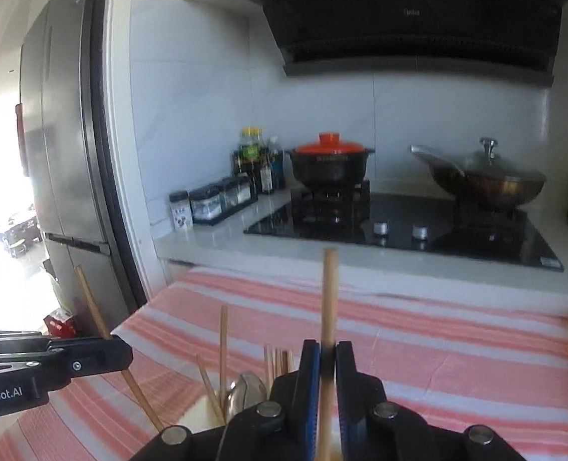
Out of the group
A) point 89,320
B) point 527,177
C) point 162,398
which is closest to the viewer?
point 162,398

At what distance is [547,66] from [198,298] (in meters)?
1.14

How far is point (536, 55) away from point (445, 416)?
0.96 meters

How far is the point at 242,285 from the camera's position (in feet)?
2.08

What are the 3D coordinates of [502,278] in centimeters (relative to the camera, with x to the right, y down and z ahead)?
(39.5, 7.8, 45.3)

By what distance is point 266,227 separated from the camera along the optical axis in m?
0.79

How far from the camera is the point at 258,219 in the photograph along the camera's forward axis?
0.87 m

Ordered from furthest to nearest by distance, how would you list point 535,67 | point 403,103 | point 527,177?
point 403,103 > point 535,67 > point 527,177

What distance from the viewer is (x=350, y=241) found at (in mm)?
656

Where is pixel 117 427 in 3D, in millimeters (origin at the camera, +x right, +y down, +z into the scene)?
(-239, 253, 311)

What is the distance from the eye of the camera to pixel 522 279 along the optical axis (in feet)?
1.43

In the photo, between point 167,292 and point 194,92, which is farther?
point 194,92

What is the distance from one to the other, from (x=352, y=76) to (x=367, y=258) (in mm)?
720

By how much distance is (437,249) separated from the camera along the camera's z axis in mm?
579

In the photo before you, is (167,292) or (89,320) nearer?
(167,292)

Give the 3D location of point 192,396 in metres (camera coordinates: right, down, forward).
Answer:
(-0.133, 0.221, 0.365)

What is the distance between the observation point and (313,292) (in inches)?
22.72

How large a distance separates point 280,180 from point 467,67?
2.537 ft

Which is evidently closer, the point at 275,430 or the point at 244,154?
the point at 275,430

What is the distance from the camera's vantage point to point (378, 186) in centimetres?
105.8

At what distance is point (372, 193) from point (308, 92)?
44.7cm

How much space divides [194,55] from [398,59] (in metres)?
0.63

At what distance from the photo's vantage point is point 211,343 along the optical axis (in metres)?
0.47
